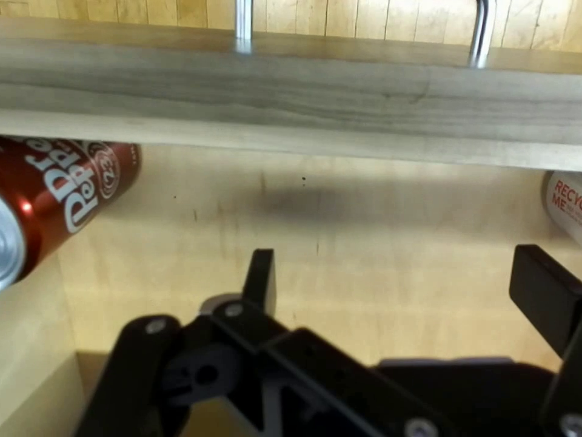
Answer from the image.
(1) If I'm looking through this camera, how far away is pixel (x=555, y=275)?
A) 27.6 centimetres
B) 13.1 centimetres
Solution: B
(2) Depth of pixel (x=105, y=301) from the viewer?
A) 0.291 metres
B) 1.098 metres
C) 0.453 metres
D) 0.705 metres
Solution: A
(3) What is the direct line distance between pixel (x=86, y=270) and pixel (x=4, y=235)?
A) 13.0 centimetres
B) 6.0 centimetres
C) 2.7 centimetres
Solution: A
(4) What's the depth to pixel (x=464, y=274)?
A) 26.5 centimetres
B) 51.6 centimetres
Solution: A
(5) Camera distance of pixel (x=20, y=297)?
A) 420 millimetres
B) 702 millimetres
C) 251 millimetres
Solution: C
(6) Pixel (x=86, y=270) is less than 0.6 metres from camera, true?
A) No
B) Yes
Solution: B
